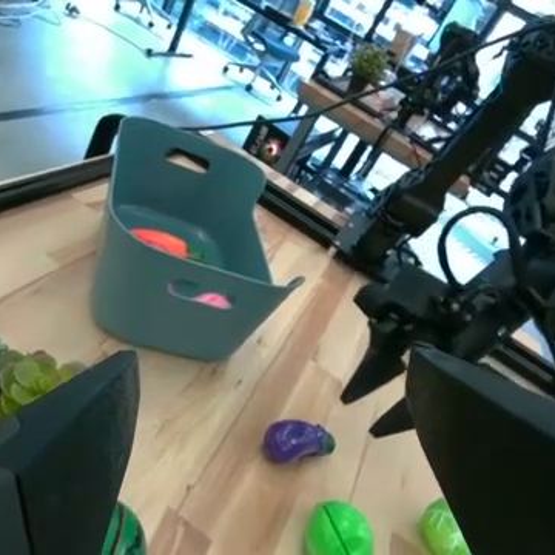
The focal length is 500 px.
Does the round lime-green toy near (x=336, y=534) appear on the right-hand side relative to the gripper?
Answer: yes
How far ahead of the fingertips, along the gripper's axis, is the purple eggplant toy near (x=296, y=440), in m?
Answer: about 0.258 m
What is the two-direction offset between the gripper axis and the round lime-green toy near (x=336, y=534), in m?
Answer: 0.070 m to the right, 0.235 m down
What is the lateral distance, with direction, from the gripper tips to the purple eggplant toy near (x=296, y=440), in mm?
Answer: 51 mm to the right
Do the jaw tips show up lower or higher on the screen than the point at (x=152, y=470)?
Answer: higher
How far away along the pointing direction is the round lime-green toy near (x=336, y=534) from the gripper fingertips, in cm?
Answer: about 17.7 cm
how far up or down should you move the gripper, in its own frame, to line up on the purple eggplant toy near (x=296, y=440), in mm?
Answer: 216 mm down
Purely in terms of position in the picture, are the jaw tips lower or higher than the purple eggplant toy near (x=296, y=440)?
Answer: higher
